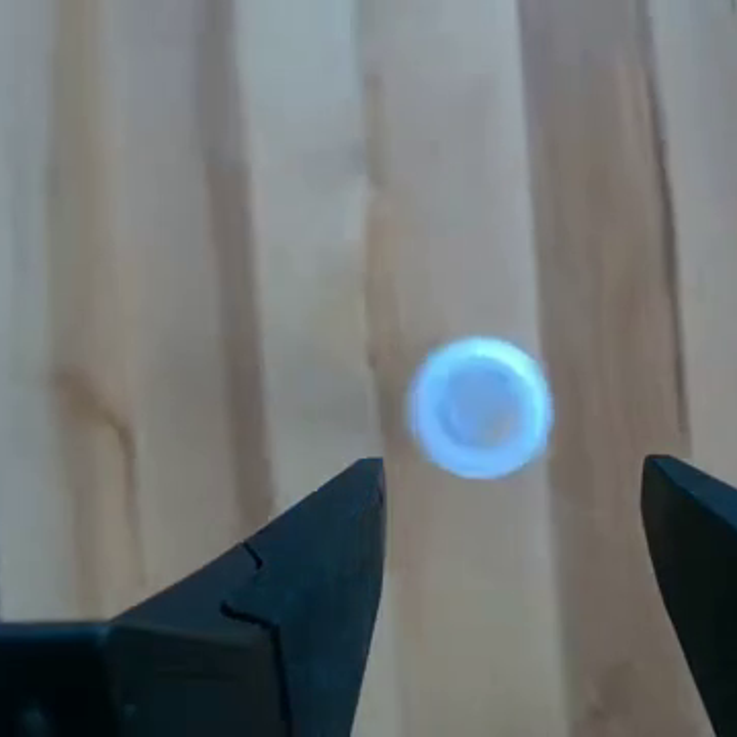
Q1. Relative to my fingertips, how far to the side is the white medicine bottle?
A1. 0.2 inches to the left

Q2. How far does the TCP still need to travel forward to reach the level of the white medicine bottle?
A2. 3.8 inches

